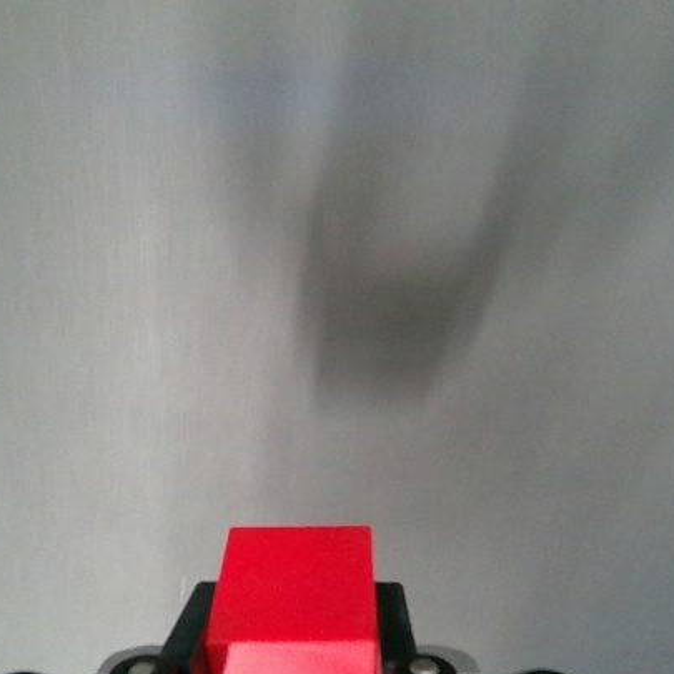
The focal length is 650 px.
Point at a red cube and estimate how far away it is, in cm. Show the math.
Pixel: (292, 639)
Edge pixels: (207, 636), (376, 633)
Size in pixels = √((376 - 207)² + (636 - 633)²) = 169 px
Physical size ≈ 3.3 cm
Distance from the camera = focal length × physical size / size in pixels = 650 × 3.3 / 169 = 12.7 cm
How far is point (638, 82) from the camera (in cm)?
16.1
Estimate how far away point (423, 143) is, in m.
0.167
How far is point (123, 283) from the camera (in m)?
0.183
